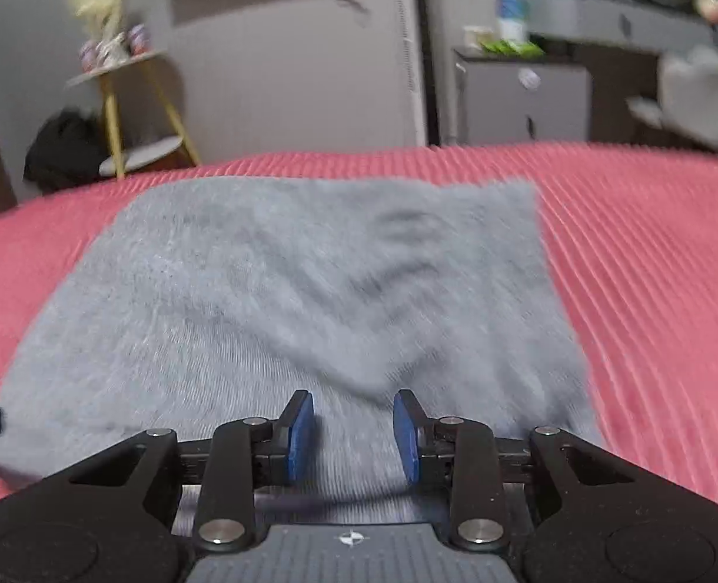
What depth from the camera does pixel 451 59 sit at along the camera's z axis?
1449 mm

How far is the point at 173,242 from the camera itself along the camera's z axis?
0.818ft

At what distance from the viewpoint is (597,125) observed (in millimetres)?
1264

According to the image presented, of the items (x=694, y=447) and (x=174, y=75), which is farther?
(x=174, y=75)

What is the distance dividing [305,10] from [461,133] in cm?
84.7

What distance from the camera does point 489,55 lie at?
1.23 m

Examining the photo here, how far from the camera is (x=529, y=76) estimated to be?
1169mm

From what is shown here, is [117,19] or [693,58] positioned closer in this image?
[693,58]

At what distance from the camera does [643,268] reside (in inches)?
10.51

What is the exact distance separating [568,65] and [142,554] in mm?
1480

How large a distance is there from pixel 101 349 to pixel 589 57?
1.52m

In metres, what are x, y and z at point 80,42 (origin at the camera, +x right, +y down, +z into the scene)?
(-1.388, -1.267, 1.613)

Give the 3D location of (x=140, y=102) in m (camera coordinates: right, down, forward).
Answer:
(-1.026, -0.905, 1.761)

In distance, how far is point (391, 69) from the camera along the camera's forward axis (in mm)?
1651

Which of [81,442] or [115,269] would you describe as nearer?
[81,442]

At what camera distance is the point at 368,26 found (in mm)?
1554

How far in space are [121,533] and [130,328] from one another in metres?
0.17

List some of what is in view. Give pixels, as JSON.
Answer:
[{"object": "pants", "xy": [318, 283]}]
